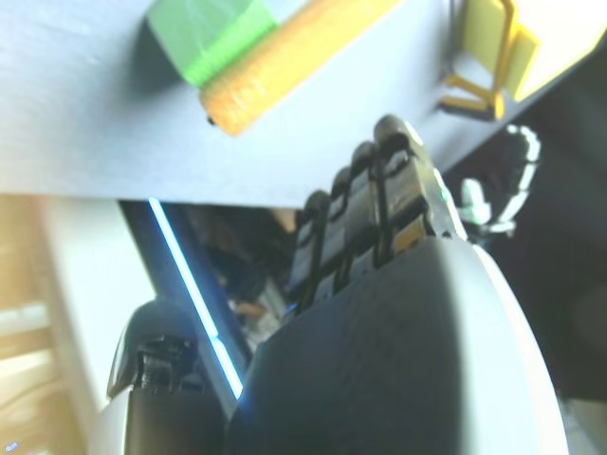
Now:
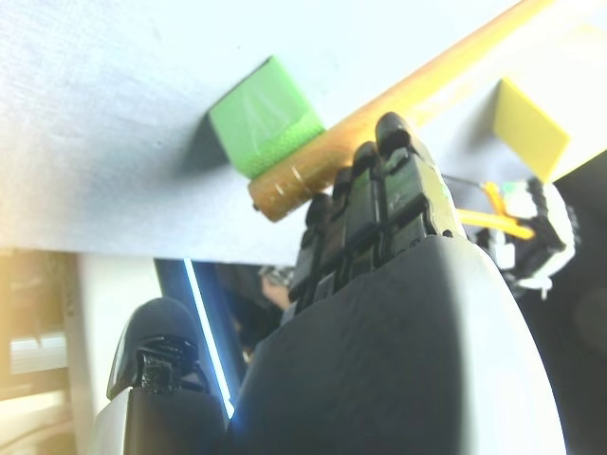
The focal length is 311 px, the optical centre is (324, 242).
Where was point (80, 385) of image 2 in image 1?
[66, 341]
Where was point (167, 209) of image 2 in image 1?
[120, 141]
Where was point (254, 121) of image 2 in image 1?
[197, 19]
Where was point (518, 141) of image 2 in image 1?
[488, 53]
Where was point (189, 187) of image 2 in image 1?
[139, 112]
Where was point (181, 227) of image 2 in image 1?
[139, 162]
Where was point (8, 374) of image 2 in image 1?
out of view
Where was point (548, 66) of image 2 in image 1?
out of view
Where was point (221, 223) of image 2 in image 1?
[182, 156]
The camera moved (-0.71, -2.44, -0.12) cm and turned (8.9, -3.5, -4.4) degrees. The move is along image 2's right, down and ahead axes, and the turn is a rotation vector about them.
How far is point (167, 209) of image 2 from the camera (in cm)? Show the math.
In image 1: (120, 141)
Lens distortion: small
Corrected for the turn = (120, 141) rotated by (-8.9, 3.5, 4.4) degrees = (159, 181)
Disparity in y = 181 - 209 = -28 px
Pixels from centre = 181 - 242 = -61 px
Depth = (focal length · move down - pixels from centre · move ahead) / disparity = (311 · (-2.44) - (-61) · (-0.12)) / (-28) = (-758.84 - 7.32) / (-28) = -766.16 / (-28) = 27.4 cm
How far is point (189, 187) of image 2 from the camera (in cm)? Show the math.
In image 1: (139, 112)
Lens distortion: small
Corrected for the turn = (139, 112) rotated by (-8.9, 3.5, 4.4) degrees = (180, 157)
Disparity in y = 157 - 187 = -30 px
Pixels from centre = 157 - 242 = -85 px
Depth = (focal length · move down - pixels from centre · move ahead) / disparity = (311 · (-2.44) - (-85) · (-0.12)) / (-30) = (-758.84 - 10.2) / (-30) = -769.04 / (-30) = 25.6 cm
